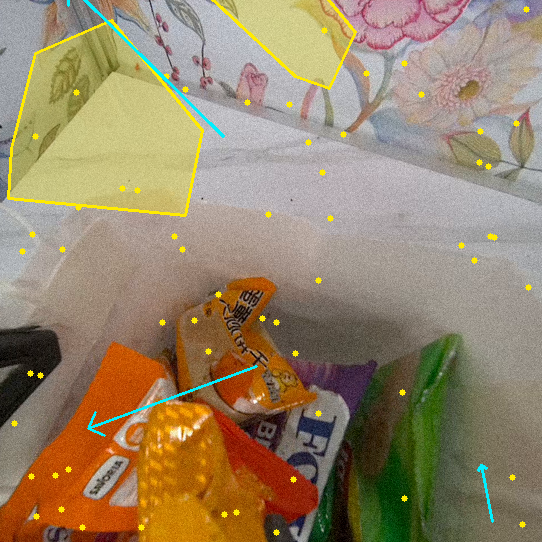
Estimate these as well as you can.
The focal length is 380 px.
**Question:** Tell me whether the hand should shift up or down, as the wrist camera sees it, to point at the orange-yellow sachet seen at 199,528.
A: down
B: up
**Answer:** B

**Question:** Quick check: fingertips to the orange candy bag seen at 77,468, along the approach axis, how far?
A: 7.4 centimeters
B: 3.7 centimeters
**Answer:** B

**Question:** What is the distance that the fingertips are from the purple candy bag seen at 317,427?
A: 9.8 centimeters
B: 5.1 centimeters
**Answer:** A

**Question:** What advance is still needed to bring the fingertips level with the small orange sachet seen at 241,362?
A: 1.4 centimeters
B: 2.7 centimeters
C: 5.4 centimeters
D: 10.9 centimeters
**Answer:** D

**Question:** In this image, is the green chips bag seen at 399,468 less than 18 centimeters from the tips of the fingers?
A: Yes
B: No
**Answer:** A

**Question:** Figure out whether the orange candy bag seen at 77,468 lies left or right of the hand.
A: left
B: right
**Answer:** A

